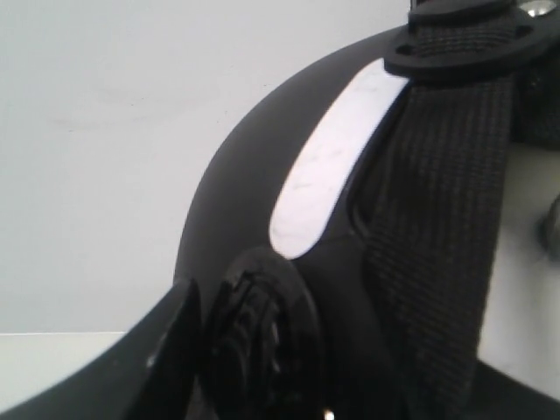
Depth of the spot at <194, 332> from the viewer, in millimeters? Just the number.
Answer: 100
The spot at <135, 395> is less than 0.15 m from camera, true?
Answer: Yes.
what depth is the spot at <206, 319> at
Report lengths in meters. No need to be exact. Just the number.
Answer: 0.10
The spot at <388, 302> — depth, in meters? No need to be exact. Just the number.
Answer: 0.07
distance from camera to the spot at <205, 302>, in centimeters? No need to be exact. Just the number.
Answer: 11
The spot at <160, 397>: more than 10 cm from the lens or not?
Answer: No.
